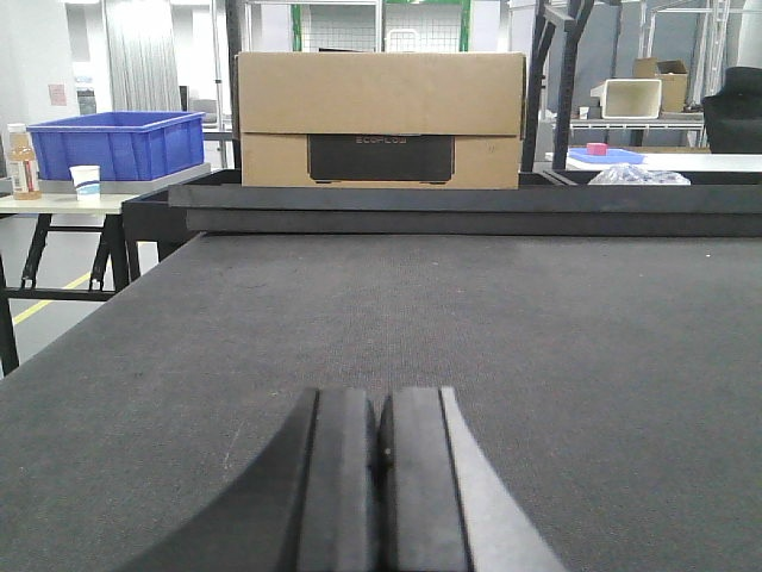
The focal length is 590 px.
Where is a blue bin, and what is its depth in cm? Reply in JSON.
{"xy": [117, 143], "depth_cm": 146.0}
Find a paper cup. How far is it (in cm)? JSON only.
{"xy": [83, 179], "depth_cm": 140.2}
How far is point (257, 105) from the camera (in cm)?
92.8
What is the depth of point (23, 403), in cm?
46.5
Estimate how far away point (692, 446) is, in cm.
40.0
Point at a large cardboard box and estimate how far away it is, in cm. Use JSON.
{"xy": [381, 119], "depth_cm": 92.7}
